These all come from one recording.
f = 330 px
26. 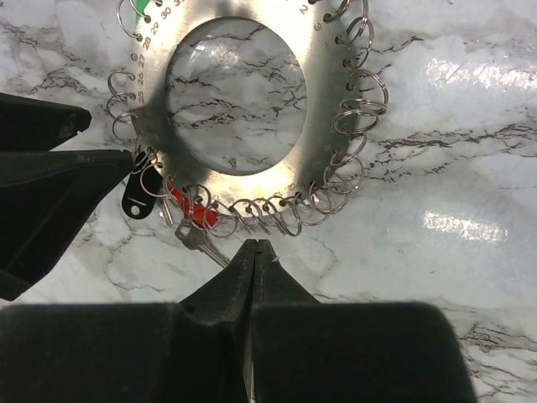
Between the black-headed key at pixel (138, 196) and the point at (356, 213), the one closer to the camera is the point at (356, 213).
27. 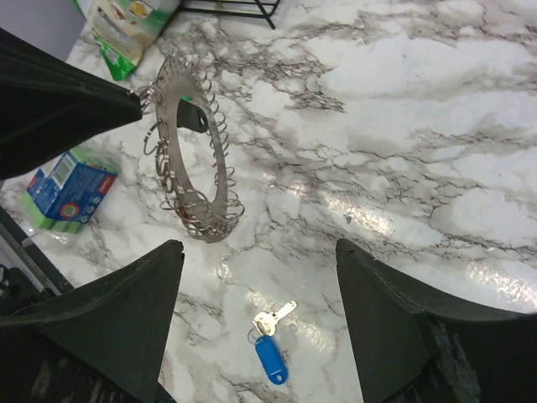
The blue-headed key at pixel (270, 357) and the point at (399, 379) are 279 mm apart.
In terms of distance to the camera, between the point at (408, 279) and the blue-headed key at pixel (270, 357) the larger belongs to the blue-headed key at pixel (270, 357).
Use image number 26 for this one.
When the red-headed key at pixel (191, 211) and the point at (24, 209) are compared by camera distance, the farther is the red-headed key at pixel (191, 211).
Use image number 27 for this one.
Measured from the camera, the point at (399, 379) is 78 mm away.
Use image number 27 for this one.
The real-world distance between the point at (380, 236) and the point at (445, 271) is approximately 62 mm.
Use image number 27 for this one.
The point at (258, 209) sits 377 mm from the camera.
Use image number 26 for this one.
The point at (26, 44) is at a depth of 227 mm.
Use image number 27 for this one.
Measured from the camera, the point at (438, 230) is 295 mm away.
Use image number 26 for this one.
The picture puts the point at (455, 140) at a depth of 162 mm.
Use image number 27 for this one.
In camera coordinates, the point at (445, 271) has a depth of 286 mm.
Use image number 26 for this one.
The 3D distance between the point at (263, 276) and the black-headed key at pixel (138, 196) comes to 152 mm.
